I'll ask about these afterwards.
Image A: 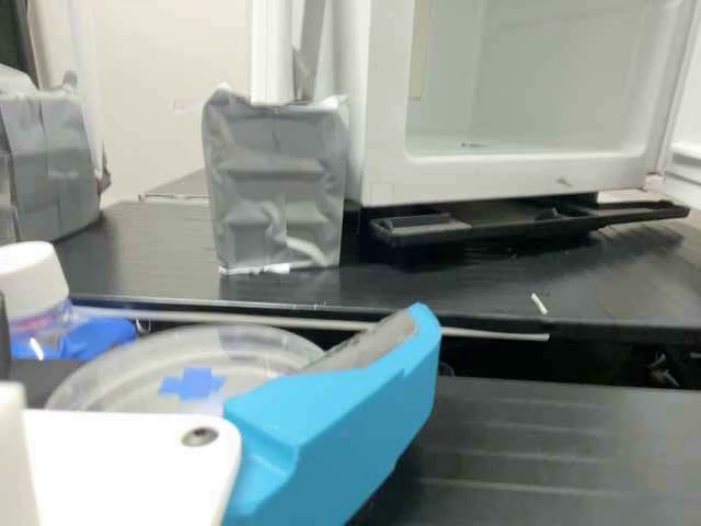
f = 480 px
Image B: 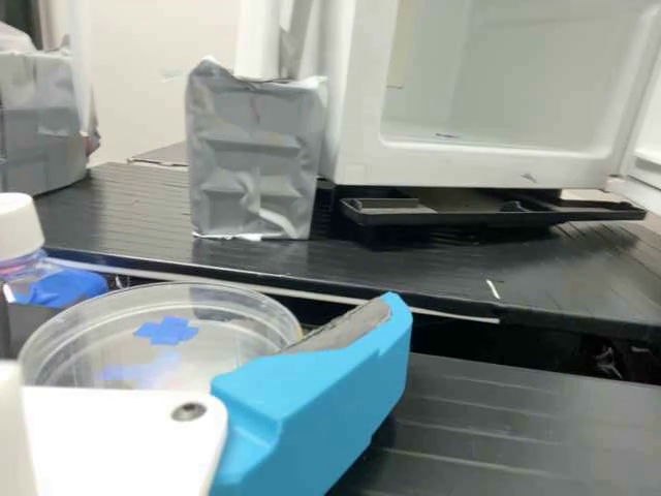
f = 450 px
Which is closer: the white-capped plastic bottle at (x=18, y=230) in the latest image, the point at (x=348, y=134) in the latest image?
white-capped plastic bottle at (x=18, y=230) in the latest image

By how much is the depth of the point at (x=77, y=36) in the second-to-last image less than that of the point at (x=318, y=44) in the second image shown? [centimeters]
5.3

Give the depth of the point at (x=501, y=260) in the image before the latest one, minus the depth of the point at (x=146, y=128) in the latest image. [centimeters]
-75.0

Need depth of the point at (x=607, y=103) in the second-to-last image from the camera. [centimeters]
49.4

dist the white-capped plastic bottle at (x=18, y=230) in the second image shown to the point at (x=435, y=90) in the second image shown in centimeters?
56.7

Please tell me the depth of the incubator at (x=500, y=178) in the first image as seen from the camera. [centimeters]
39.9

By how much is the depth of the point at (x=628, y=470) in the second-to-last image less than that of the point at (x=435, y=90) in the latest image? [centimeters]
49.6

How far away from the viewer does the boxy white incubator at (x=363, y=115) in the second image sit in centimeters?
33.7

